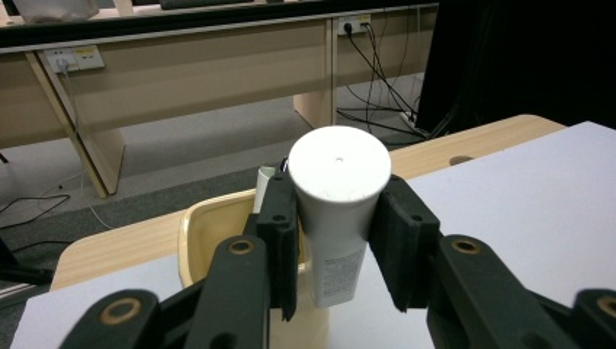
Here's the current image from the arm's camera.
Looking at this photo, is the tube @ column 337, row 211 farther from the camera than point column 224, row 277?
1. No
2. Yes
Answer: 2.
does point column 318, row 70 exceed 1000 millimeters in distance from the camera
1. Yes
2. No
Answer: 1.
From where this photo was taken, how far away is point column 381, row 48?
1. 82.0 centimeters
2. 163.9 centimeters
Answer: 2.
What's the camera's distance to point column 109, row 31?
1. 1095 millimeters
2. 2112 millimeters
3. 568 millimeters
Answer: 1.
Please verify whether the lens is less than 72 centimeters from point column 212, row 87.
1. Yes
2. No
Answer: 2.
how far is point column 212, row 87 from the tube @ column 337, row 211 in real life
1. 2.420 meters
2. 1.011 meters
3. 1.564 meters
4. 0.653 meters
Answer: 3.
